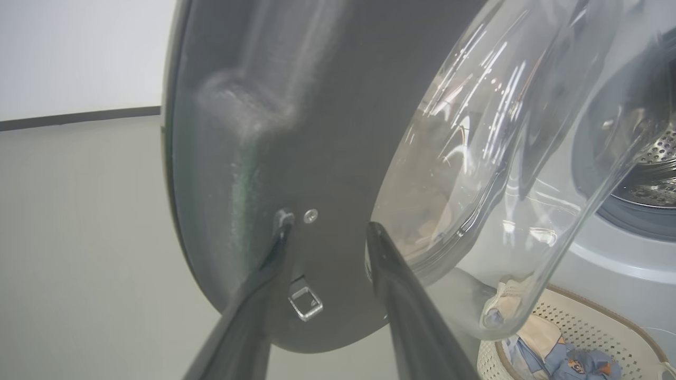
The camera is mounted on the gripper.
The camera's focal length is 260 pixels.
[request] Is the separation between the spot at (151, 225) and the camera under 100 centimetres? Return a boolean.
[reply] True
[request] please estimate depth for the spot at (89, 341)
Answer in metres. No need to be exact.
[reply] 0.48 metres
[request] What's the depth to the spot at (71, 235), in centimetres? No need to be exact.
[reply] 66 centimetres
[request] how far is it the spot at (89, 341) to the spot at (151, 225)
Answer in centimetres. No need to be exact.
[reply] 31 centimetres
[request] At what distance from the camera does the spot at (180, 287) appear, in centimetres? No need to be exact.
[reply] 58 centimetres
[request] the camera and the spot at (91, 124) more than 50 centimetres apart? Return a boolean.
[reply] True
